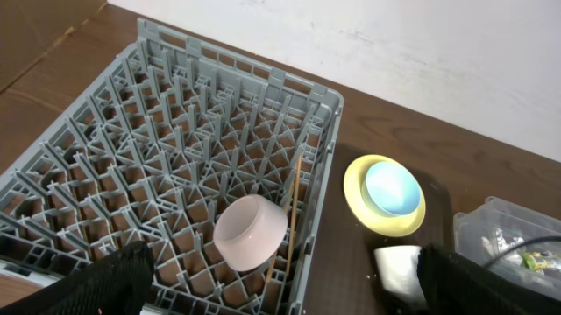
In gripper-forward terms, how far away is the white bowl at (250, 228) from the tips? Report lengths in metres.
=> About 0.241 metres.
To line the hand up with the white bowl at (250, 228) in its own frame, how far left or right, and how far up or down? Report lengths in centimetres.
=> The alignment correction needed for the white bowl at (250, 228) in the gripper's frame is 4.4 centimetres left and 19.1 centimetres down.
